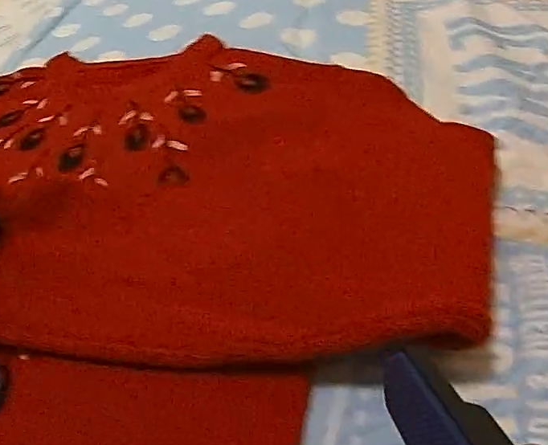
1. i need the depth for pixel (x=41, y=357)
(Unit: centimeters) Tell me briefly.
About 20.7 centimeters from the camera.
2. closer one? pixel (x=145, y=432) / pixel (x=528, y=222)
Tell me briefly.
Pixel (x=145, y=432) is in front.
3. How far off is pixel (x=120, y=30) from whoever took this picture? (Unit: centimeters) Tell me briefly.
Looks like 45.5 centimeters.
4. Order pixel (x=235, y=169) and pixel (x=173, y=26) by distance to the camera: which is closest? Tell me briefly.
Pixel (x=235, y=169) is in front.
